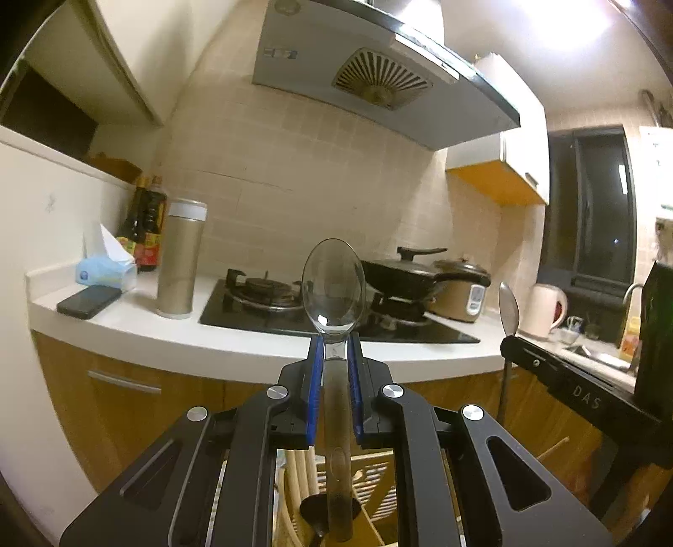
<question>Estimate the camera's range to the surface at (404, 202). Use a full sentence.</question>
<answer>The camera is separated from the surface at (404, 202) by 1074 millimeters.</answer>
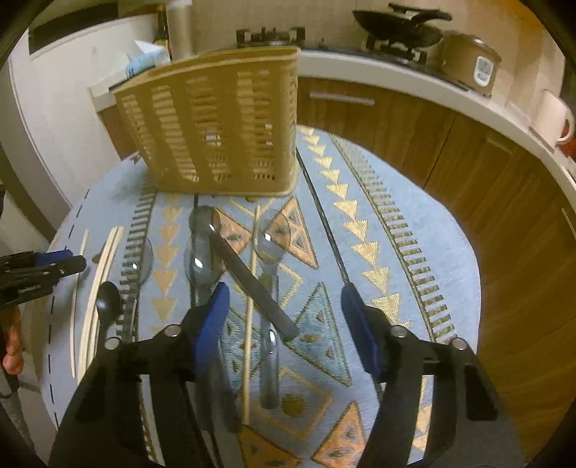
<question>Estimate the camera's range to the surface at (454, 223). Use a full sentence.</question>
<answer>The camera is separated from the surface at (454, 223) by 224 millimeters.</answer>
